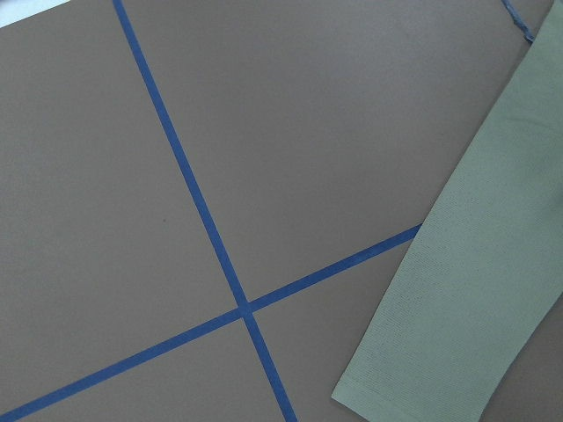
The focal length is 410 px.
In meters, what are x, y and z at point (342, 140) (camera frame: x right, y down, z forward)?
(0.063, -0.076, 0.424)

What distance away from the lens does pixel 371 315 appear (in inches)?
15.15

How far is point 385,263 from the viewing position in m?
0.396

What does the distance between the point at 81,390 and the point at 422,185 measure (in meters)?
0.379

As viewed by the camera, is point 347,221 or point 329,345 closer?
point 329,345

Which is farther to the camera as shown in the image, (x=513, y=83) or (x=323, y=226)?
(x=513, y=83)

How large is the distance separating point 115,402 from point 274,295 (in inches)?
6.75

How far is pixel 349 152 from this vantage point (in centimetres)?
42.1

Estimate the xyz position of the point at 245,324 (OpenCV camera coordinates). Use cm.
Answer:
(-3.4, 10.5, 38.4)

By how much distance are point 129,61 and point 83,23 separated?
0.246 feet

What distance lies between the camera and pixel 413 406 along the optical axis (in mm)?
366

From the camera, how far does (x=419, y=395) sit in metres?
0.368

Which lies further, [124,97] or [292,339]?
[124,97]

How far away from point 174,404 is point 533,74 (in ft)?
1.622

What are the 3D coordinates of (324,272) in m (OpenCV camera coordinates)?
(0.041, 0.057, 0.394)

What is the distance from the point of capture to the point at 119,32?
45.5 cm

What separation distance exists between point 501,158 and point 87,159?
42.5 centimetres

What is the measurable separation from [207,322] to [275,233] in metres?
0.106

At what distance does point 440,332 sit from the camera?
0.380m

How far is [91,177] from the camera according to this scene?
1.370ft

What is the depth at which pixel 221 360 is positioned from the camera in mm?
377
